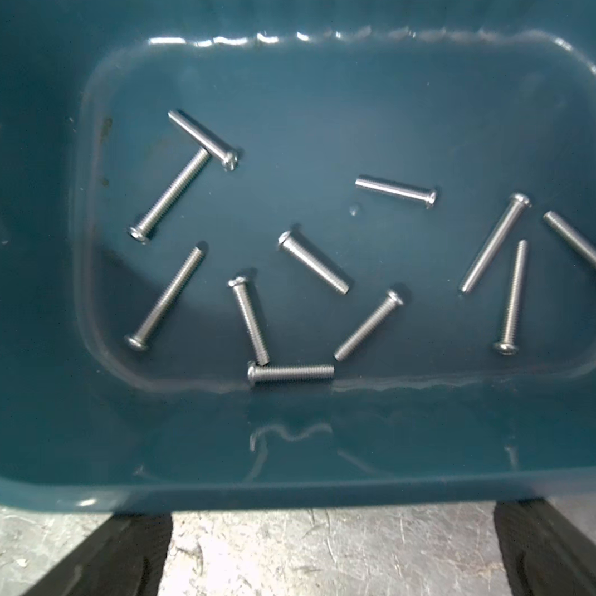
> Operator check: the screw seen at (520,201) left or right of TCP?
For the screw seen at (520,201), it's right.
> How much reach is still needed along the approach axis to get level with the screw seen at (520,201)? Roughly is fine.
About 9 cm.
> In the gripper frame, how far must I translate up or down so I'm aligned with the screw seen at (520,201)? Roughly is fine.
Roughly 6 cm up.
